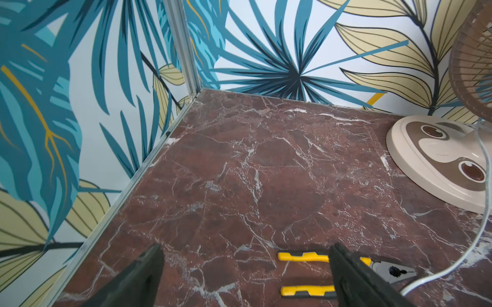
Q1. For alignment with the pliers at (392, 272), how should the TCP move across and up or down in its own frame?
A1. right: 0.192 m; down: 0.144 m

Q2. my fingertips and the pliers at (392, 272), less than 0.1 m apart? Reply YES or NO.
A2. NO

